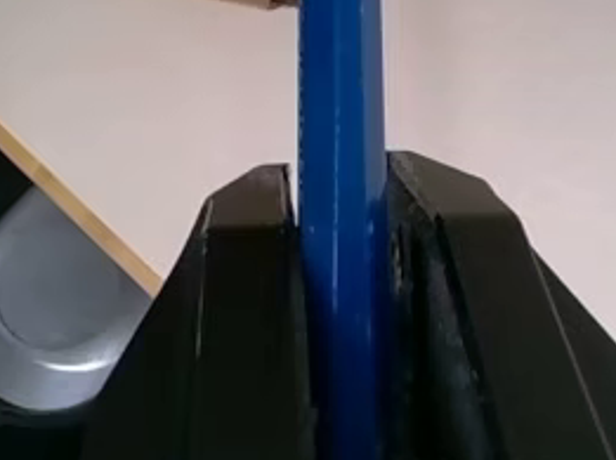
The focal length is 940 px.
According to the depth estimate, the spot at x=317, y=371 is 0.073 metres from the camera.
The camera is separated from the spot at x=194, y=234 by 0.078 metres.
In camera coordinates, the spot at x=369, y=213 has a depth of 0.076 metres.
